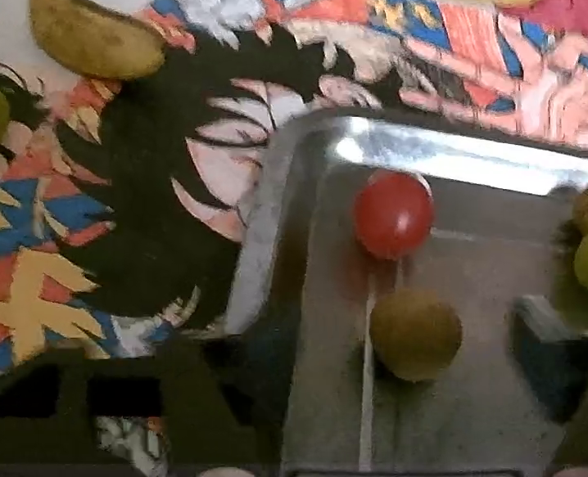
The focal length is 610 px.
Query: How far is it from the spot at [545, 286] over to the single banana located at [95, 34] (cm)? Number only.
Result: 20.6
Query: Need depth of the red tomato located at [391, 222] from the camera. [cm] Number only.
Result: 19.7
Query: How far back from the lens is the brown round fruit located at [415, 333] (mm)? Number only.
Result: 170
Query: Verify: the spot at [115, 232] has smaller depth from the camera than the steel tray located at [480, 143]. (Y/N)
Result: Y
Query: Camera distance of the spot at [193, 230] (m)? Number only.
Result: 0.208
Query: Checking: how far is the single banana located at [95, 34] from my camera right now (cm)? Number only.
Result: 23.7
